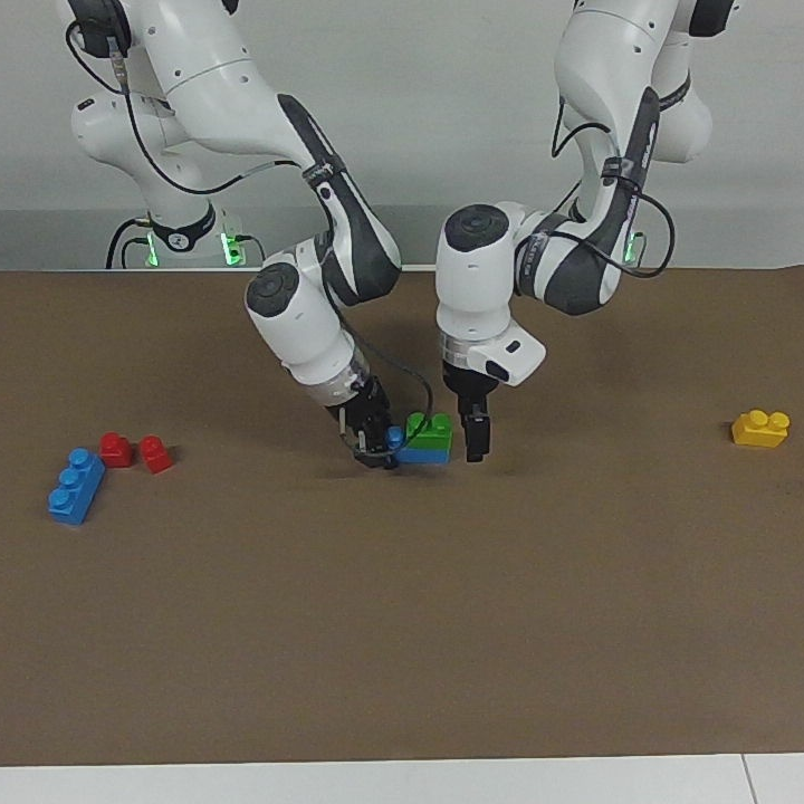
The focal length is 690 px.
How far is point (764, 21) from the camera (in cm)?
154.2
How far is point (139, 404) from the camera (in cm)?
105.8
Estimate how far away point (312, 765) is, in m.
0.78
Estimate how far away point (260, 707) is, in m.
0.81
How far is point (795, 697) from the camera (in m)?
0.83
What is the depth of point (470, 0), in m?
1.48
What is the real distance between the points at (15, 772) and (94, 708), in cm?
9.8
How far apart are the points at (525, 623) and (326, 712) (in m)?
0.27
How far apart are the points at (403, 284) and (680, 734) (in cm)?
79.9
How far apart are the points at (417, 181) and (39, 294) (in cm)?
103.0
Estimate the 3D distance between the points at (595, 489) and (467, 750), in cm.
39.8
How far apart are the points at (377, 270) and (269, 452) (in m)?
0.35
